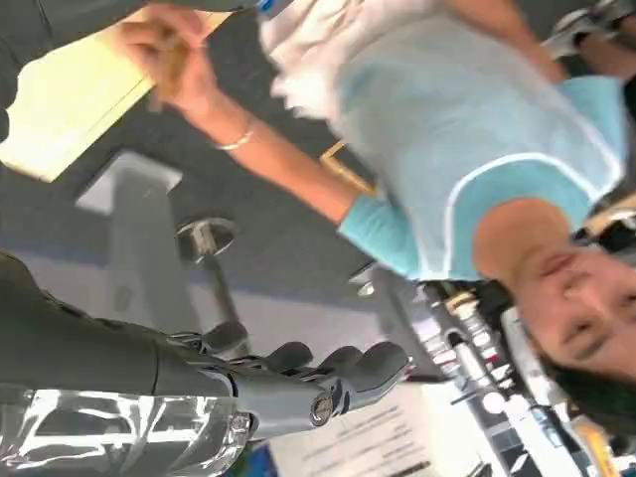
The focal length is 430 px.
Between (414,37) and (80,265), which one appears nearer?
(414,37)

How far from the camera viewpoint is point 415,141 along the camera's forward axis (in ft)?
2.260

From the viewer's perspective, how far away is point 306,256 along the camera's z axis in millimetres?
2934

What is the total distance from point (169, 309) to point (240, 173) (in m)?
0.775

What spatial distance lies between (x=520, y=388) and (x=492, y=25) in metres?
1.626

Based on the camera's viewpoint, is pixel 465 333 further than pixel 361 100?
Yes

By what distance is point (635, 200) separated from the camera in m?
2.173

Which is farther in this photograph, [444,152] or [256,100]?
[256,100]

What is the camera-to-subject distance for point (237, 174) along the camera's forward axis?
192.4 cm

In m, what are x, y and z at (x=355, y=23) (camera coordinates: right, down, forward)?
(0.062, -0.367, 0.737)

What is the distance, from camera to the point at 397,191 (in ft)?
2.369

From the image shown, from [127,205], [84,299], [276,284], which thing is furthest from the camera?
[276,284]

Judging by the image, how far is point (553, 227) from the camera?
2.019 feet

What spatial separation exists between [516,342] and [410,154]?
1.466 meters

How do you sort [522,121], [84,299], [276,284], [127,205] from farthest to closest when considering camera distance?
[276,284], [84,299], [127,205], [522,121]

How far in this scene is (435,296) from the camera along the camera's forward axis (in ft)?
7.043

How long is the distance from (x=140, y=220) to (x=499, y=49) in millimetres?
1255

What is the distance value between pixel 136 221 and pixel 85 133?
1.012 metres

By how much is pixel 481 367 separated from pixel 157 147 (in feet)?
5.358

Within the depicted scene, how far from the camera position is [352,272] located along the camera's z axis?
11.617 ft

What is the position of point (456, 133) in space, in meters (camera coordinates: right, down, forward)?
(0.207, -0.158, 0.658)

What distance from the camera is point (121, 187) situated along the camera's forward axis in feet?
5.065

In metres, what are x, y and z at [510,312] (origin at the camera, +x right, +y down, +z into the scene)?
(0.826, 0.320, 1.894)
